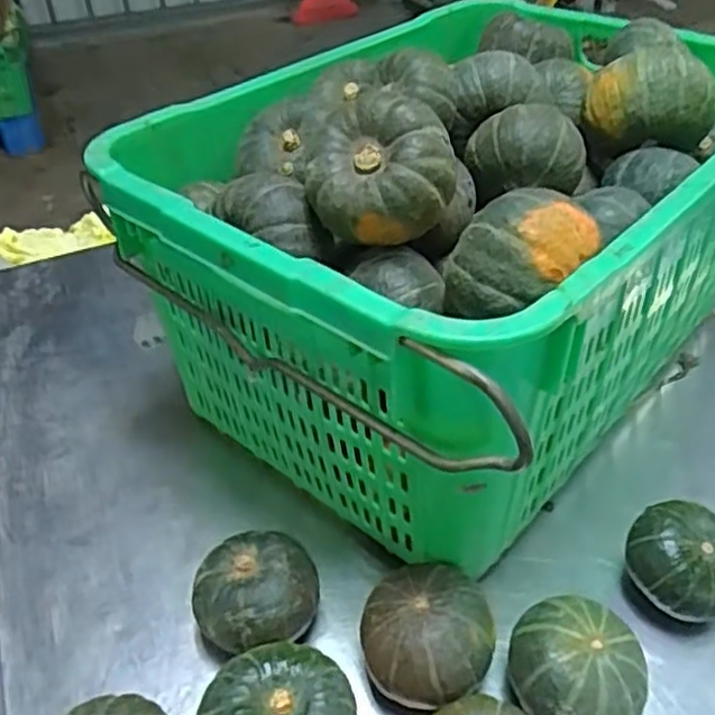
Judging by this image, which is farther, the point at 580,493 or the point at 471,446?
the point at 580,493

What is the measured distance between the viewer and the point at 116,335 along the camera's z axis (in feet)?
2.984

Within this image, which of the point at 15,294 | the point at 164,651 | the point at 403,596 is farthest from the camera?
the point at 15,294

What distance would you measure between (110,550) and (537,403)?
0.401m

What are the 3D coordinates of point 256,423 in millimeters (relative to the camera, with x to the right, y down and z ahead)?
(-90, 59, 668)

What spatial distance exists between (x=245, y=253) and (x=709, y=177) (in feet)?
1.116

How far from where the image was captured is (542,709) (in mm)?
491

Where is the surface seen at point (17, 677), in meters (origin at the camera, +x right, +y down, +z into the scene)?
(-0.258, 0.243, 0.577)

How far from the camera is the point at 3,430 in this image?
791mm

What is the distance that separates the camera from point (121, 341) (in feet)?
2.956

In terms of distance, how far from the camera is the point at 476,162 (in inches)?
24.92

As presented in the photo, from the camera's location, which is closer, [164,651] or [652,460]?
[164,651]

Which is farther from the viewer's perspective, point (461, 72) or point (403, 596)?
point (461, 72)

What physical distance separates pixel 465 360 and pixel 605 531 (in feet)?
1.105

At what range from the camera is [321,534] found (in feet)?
2.178

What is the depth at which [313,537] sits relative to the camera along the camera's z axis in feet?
2.177

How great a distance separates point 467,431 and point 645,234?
17.1 centimetres

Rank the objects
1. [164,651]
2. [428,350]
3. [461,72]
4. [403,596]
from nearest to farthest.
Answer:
[428,350] → [403,596] → [164,651] → [461,72]

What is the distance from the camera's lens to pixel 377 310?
1.363 feet

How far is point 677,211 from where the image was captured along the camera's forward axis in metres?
0.492

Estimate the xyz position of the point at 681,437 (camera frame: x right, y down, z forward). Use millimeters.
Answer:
(334, 82, 760)

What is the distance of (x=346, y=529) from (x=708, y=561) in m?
0.293

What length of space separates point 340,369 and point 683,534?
11.54 inches
